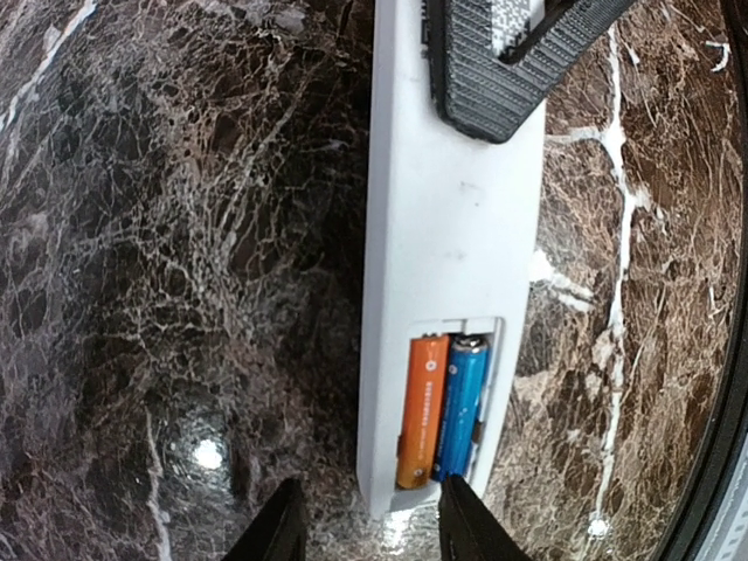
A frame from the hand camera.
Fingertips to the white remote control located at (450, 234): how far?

Approximately 6.7 cm.

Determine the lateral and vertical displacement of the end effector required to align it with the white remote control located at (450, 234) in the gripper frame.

Right 1.4 cm, then up 6.4 cm.

